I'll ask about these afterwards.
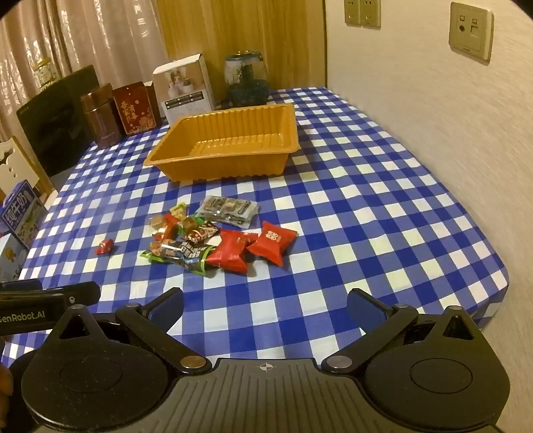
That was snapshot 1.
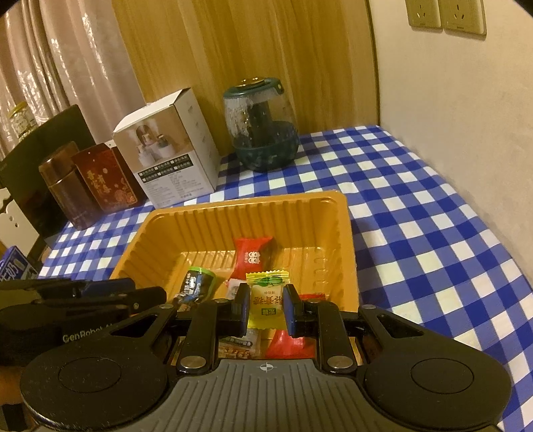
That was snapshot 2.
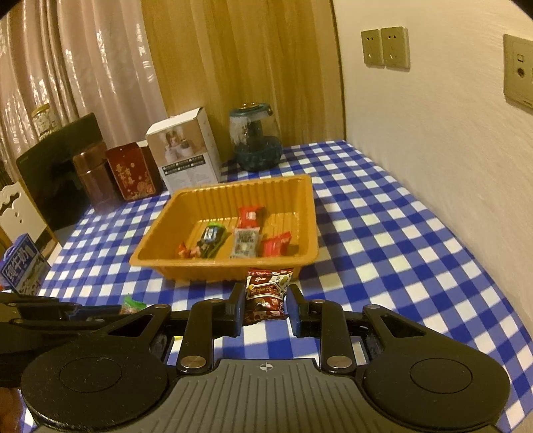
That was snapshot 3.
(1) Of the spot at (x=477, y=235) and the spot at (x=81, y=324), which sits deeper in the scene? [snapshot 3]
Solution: the spot at (x=477, y=235)
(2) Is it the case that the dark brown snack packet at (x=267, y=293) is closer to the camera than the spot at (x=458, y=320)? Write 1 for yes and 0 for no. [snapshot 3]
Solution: 1
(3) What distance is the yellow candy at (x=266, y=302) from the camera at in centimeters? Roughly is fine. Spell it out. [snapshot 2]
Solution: fourteen centimetres
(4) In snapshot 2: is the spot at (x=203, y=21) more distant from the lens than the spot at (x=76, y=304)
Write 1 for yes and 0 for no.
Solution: 1
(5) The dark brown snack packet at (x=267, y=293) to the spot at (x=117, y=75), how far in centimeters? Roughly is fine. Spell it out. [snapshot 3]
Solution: one hundred sixty-five centimetres
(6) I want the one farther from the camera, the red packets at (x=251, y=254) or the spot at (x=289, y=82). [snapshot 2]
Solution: the spot at (x=289, y=82)
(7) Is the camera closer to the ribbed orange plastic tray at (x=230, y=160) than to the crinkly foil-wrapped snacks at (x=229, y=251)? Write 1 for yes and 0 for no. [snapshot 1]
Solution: 0
